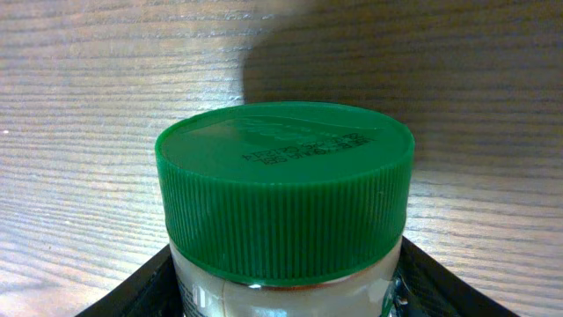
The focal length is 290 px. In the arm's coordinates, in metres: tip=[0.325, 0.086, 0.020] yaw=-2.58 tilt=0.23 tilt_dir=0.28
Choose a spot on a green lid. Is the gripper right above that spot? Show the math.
Green lid: at (284, 173)
Going straight down, the gripper lands at: (296, 210)
Error right in the picture ≈ 0.006 m (as if seen from straight overhead; perspective puts the point's pixel left of the landing spot)
Error up in the picture ≈ 0.042 m
Picture right, in the arm's axes = (cos(yaw), sin(yaw)) = (cos(-2.58), sin(-2.58)) = (-0.846, -0.533)
Picture up, in the arm's axes = (-sin(yaw), cos(yaw)) = (0.533, -0.846)
Move = error right · picture right + error up · picture up = 0.006 · (-0.846, -0.533) + 0.042 · (0.533, -0.846) = (0.017, -0.039) m
Goal = tip + move = (0.325, 0.086) + (0.017, -0.039) = (0.342, 0.047) m
Length of the move = √(0.017² + (-0.039)²) = 0.043 m
Lined up (within 0.02 m)? 0.043 ≥ 0.02, so no
